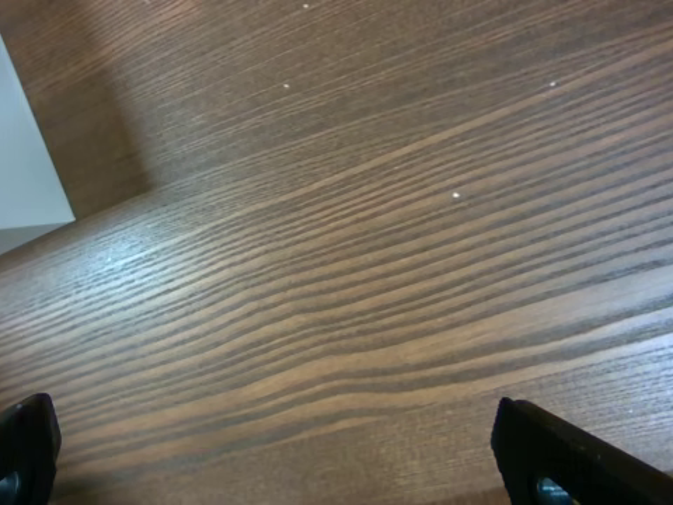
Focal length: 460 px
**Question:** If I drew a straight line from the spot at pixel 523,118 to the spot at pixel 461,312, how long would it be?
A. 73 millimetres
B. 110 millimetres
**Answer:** B

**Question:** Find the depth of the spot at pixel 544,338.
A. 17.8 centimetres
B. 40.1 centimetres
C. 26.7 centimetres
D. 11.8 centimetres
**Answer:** C

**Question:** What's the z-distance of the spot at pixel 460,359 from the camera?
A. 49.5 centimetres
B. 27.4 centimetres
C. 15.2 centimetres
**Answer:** B

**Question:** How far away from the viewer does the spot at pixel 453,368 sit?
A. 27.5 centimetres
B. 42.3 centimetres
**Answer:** A

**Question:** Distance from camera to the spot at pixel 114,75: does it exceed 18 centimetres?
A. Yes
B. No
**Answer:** A

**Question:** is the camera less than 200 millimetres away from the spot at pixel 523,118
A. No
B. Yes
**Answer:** A

